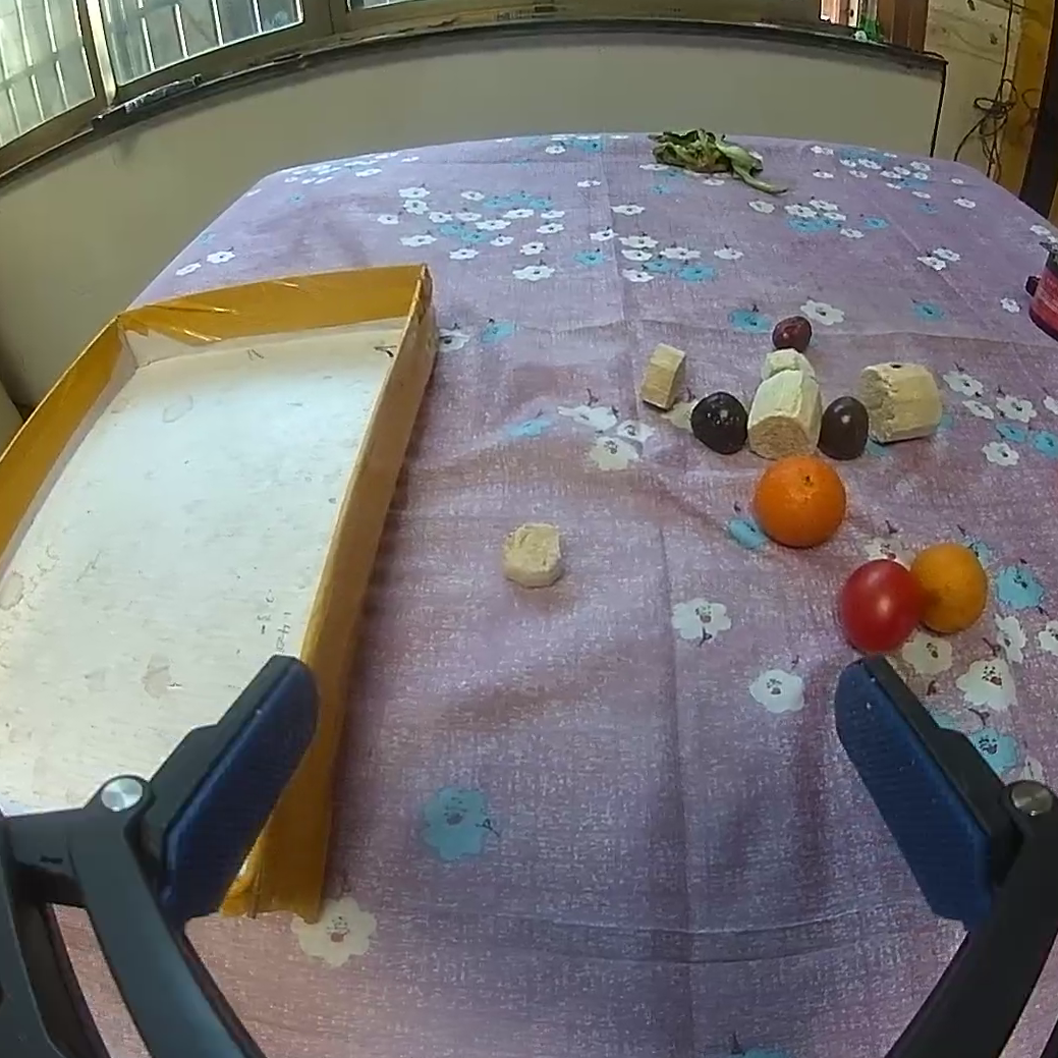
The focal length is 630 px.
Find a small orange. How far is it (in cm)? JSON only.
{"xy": [800, 501], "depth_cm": 21.6}
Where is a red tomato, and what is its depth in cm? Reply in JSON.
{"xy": [880, 603], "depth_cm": 18.4}
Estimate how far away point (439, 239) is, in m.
0.442
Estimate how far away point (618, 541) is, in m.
0.237
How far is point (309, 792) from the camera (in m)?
0.148
